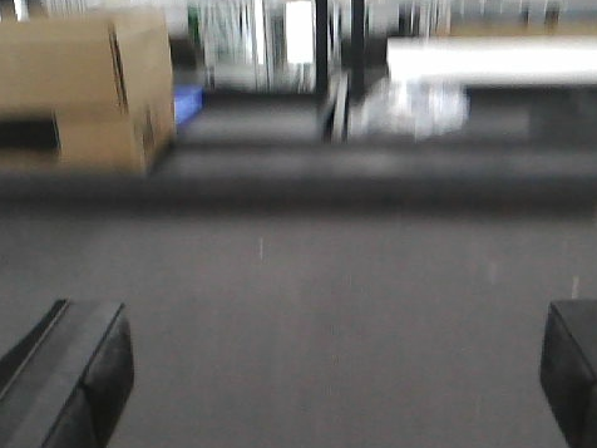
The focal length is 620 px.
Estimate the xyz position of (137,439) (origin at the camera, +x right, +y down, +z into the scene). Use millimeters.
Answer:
(-140, 188, 567)

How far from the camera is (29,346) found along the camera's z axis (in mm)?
103

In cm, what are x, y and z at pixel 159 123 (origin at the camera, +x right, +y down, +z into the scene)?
(-24.4, -17.8, 109.0)

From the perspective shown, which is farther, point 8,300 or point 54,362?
point 8,300

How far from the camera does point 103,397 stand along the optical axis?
103 mm

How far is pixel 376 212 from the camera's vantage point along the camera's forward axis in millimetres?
937

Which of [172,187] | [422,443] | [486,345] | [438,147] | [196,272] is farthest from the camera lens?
[438,147]

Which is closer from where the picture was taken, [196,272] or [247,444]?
[247,444]

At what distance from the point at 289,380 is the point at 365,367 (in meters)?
0.078

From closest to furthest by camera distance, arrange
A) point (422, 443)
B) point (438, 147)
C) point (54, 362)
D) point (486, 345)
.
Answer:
point (54, 362), point (422, 443), point (486, 345), point (438, 147)

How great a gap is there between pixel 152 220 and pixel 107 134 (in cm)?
14.8

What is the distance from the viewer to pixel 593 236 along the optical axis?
83.8cm

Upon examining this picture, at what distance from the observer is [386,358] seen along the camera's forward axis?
2.106 ft

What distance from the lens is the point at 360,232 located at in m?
0.884

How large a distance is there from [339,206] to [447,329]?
301 mm

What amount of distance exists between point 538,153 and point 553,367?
38.15 inches

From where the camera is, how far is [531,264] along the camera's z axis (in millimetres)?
783

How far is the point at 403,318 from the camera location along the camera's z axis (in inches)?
27.50

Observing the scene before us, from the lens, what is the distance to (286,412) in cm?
58.5

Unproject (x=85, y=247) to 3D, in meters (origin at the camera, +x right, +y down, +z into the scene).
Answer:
(-0.295, 0.032, 0.884)

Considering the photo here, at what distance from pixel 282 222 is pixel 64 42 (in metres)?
0.406

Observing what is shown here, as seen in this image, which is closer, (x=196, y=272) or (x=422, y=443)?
(x=422, y=443)

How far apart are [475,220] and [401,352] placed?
32.4cm
